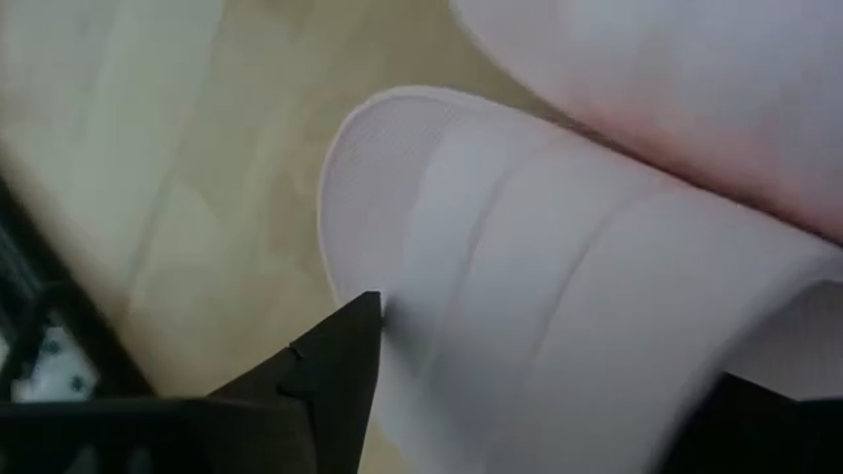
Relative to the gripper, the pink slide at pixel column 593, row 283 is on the right.
